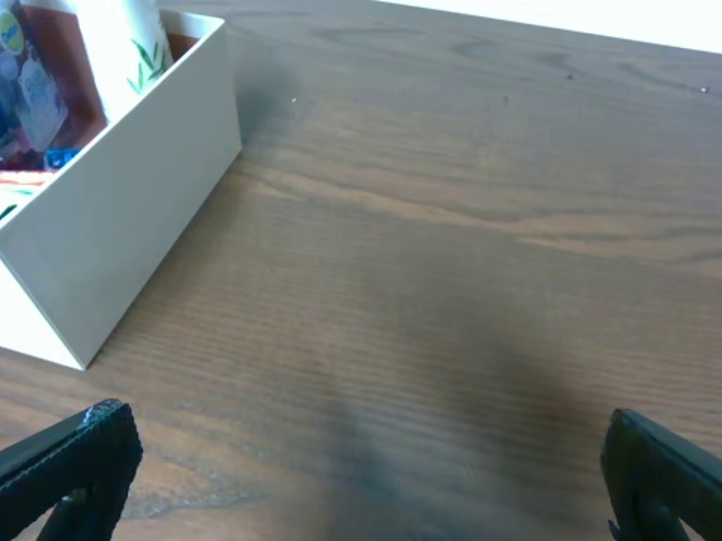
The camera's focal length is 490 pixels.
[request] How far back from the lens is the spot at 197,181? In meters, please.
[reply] roughly 0.298 meters
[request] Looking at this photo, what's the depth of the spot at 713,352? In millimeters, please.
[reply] roughly 265 millimeters
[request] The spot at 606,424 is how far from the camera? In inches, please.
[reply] roughly 9.2 inches
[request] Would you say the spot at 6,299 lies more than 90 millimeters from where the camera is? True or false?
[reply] true
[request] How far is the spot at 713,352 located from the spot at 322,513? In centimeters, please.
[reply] roughly 22.6 centimeters
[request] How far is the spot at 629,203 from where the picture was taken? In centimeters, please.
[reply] roughly 34.3 centimeters
